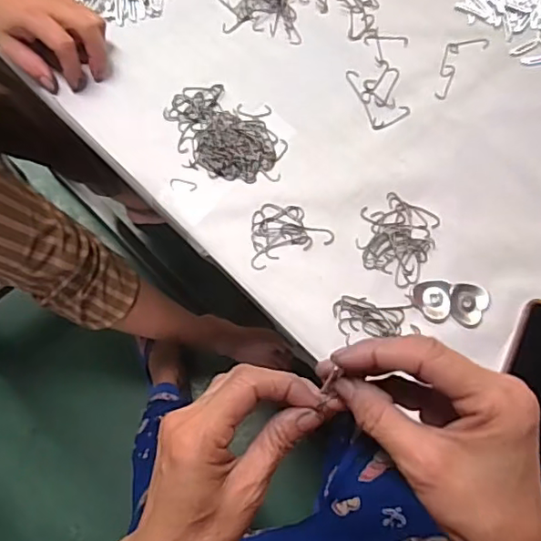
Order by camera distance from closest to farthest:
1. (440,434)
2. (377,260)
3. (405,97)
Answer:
(440,434) → (377,260) → (405,97)

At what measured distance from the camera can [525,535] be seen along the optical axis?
0.793 ft

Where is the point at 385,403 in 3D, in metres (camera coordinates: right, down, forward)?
(0.053, 0.061, 0.262)

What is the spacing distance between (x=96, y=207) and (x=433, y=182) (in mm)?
896

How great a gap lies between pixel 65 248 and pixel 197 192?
36.2cm

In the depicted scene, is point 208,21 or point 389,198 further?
point 208,21

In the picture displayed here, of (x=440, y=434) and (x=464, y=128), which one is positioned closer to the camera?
(x=440, y=434)

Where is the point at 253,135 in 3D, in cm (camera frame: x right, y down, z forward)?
(-1.6, -12.5, 52.8)

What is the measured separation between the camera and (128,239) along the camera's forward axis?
1260mm

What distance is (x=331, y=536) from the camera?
50.6cm

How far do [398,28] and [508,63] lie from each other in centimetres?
11.1

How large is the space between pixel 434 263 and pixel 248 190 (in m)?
0.175

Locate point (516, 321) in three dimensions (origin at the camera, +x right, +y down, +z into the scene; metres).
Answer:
(0.203, 0.042, 0.469)

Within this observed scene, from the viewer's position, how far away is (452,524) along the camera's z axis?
243mm

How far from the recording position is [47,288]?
0.834 m

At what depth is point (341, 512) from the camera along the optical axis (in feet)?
1.718

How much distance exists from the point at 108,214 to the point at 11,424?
1.604 feet

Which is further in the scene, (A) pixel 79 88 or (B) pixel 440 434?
(A) pixel 79 88

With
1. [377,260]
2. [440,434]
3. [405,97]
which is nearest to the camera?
[440,434]

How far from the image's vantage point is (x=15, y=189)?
76.0 centimetres

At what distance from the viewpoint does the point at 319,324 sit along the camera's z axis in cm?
47.1

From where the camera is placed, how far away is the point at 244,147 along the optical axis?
52.3 cm

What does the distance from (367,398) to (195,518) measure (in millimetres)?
98
